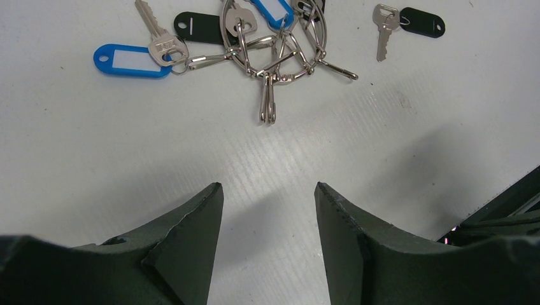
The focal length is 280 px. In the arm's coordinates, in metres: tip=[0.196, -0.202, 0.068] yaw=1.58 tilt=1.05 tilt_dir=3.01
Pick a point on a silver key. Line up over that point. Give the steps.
Silver key: at (165, 46)
Where the gripper would land: (255, 192)
Gap right in the picture ≈ -0.066 m
Gap up in the picture ≈ 0.100 m
Picture right, in the arm's axes = (cos(yaw), sin(yaw)) = (cos(1.58), sin(1.58)) = (-0.009, 1.000)
Picture up, in the arm's axes = (-sin(yaw), cos(yaw)) = (-1.000, -0.009)
Move = gap right × picture right + gap up × picture up = -0.066 × (-0.009, 1.000) + 0.100 × (-1.000, -0.009) = (-0.099, -0.067) m
New position = tip + move = (0.196, -0.202) + (-0.099, -0.067) = (0.097, -0.269) m
Length of the move = √((-0.099)² + (-0.067)²) = 0.120 m
Already lined up (within 0.02 m)? 0.120 ≥ 0.02, so no
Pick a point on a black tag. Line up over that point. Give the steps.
Black tag: at (421, 22)
Where the gripper would land: (255, 192)
Gap right in the picture ≈ 0.146 m
Gap up in the picture ≈ 0.153 m
Picture right, in the arm's axes = (cos(yaw), sin(yaw)) = (cos(1.58), sin(1.58)) = (-0.009, 1.000)
Picture up, in the arm's axes = (-sin(yaw), cos(yaw)) = (-1.000, -0.009)
Move = gap right × picture right + gap up × picture up = 0.146 × (-0.009, 1.000) + 0.153 × (-1.000, -0.009) = (-0.154, 0.145) m
New position = tip + move = (0.196, -0.202) + (-0.154, 0.145) = (0.042, -0.057) m
Length of the move = √((-0.154)² + 0.145²) = 0.212 m
Already lined up (within 0.02 m)? 0.212 ≥ 0.02, so no
